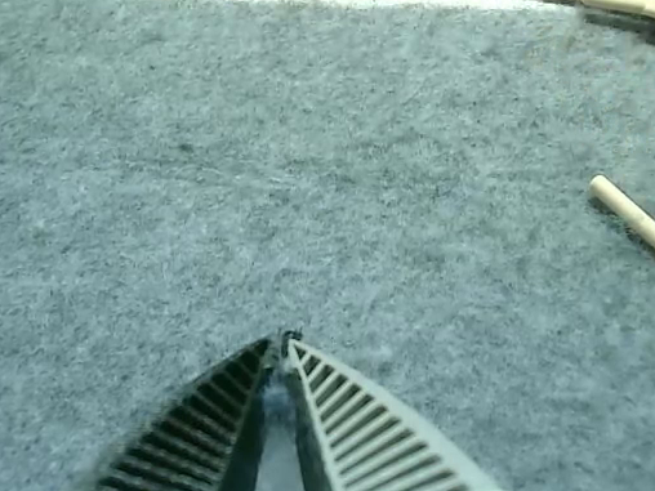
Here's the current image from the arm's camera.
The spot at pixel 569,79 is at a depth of 209 mm.
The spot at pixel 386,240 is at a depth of 192 mm.
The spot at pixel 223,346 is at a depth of 185 mm.
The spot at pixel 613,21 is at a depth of 217 mm.
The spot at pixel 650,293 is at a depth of 170 mm.
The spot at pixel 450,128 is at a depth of 208 mm.
